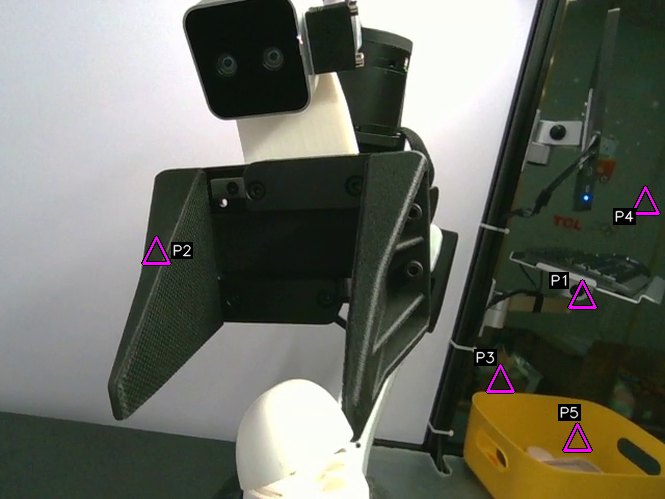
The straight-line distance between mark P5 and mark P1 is 27.2 cm.
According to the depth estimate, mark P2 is 14.4 cm from the camera.
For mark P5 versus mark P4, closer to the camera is mark P5.
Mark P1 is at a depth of 84.1 cm.
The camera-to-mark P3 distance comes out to 284.7 cm.
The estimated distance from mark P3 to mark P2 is 302.0 cm.
